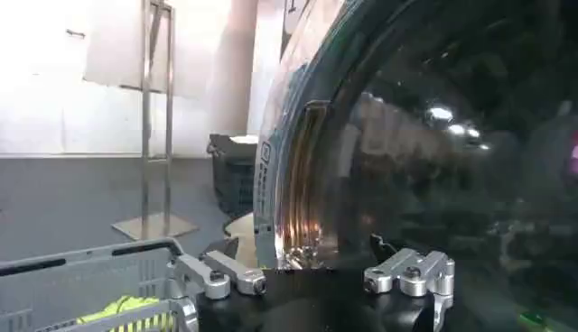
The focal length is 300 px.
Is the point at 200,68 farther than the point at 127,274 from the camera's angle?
Yes

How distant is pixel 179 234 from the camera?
146.1 cm

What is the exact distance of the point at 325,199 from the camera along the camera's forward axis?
0.373 m

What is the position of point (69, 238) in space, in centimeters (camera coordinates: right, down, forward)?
(-98.8, 29.6, 131.3)

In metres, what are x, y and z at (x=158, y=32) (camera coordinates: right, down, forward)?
(-0.580, -0.604, 1.282)

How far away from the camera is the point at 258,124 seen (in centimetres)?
202.8

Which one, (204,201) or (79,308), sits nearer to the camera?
(79,308)

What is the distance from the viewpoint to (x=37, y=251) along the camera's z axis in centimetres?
118.5

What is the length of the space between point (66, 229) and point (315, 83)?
1.587 m

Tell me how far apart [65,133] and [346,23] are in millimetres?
3388

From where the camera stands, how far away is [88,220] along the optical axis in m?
1.524

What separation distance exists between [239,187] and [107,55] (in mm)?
857

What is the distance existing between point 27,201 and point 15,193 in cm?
19.6

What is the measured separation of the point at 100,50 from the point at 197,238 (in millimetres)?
895

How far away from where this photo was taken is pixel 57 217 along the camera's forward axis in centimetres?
150.6

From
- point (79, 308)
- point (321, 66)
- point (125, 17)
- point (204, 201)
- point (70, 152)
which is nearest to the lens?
point (321, 66)

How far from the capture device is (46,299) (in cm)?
70.1

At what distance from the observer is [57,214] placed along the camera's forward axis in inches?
61.24

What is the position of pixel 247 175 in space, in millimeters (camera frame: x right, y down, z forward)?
(-253, 20, 1662)

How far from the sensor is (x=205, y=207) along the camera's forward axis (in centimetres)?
187.4

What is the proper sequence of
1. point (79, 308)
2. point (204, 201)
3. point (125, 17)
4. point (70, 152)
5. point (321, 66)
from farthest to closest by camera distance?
point (70, 152)
point (204, 201)
point (125, 17)
point (79, 308)
point (321, 66)

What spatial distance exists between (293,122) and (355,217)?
0.151m

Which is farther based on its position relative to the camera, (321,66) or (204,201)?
(204,201)
